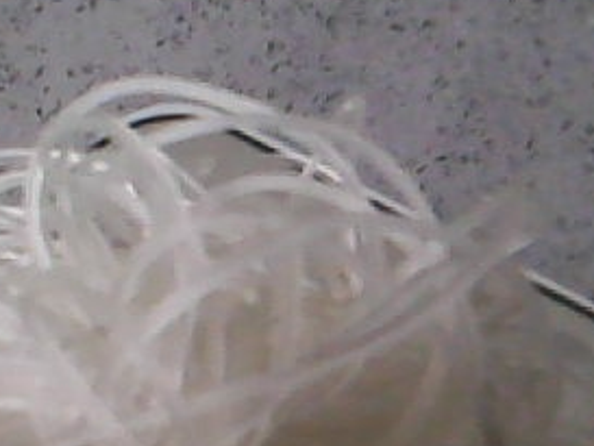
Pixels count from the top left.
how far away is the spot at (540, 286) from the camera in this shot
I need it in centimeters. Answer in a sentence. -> From where the picture was taken, the spot at (540, 286) is about 22.3 centimeters away.
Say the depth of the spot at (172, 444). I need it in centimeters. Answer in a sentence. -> The camera is separated from the spot at (172, 444) by 12.6 centimeters.
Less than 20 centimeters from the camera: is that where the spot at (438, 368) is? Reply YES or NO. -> YES
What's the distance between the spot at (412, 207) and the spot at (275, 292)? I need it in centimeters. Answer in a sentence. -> The real-world distance between the spot at (412, 207) and the spot at (275, 292) is approximately 8.7 centimeters.
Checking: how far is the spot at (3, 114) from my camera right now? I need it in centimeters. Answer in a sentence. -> The camera is separated from the spot at (3, 114) by 24.0 centimeters.
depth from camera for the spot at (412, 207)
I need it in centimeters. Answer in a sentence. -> In this image, the depth of the spot at (412, 207) is roughly 22.8 centimeters.
